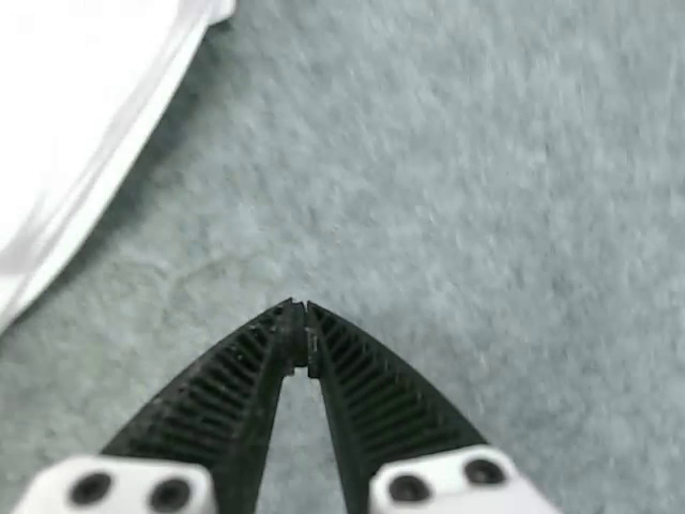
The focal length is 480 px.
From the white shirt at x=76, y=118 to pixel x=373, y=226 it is 10 cm.
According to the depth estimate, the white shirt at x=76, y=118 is 15 cm from the camera.
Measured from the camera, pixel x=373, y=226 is 17 cm away.
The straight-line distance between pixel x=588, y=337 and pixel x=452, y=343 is 6 cm.
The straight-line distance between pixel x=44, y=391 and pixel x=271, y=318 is 9 cm.
